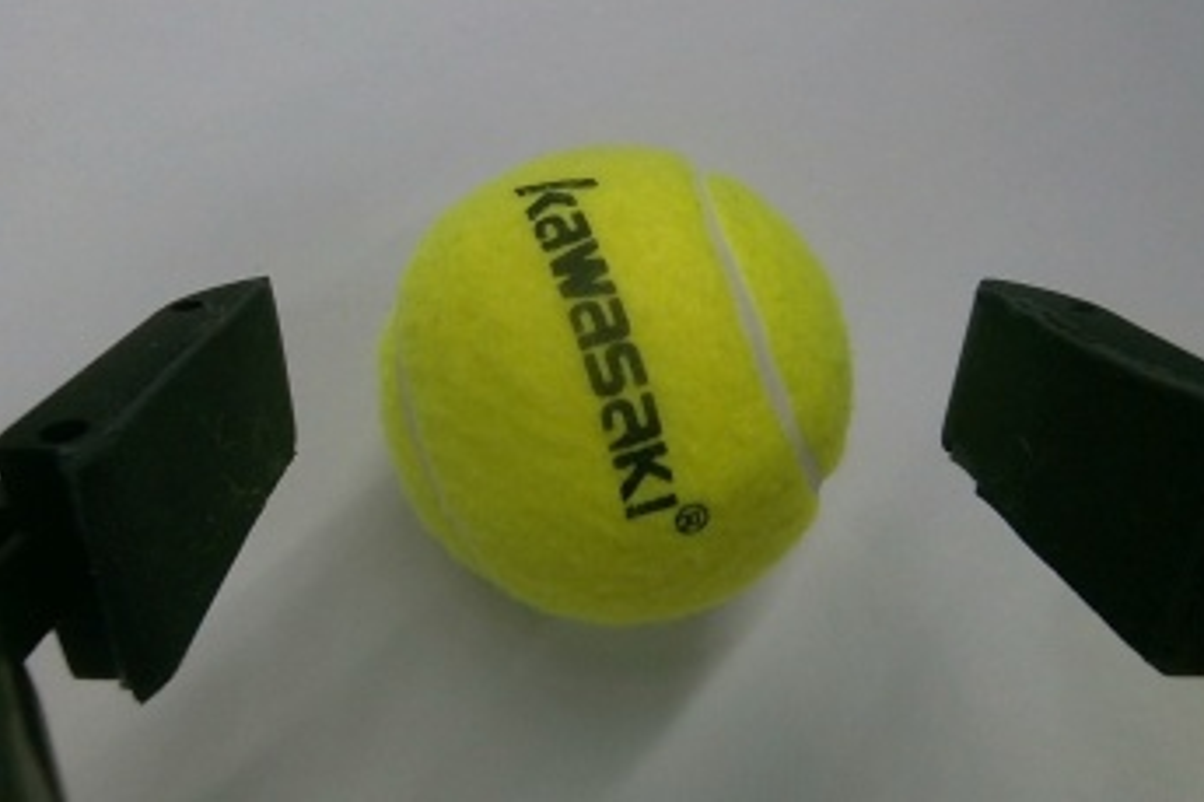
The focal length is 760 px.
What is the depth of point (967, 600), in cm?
13.8
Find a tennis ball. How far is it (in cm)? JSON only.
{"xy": [614, 348], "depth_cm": 7.9}
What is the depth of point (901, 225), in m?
0.182
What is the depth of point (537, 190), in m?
0.089
